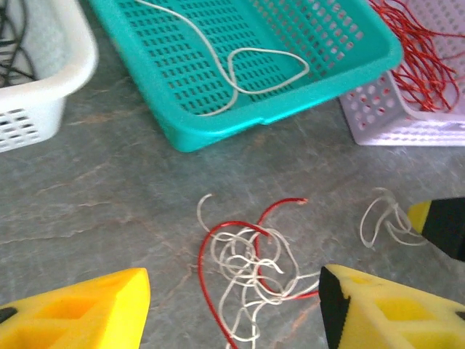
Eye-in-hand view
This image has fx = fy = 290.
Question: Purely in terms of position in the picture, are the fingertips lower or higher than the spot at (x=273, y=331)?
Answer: higher

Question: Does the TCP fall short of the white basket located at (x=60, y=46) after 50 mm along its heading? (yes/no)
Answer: yes

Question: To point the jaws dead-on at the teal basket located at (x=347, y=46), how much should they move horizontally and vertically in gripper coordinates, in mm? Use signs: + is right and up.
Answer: 126, 63

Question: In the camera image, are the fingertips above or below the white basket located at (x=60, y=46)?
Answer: below

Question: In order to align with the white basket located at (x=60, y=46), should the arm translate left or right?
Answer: left

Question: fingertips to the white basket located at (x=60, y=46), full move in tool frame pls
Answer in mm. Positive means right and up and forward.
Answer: -114, 67, 133

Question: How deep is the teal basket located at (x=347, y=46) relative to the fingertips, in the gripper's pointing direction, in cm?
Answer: 27.7

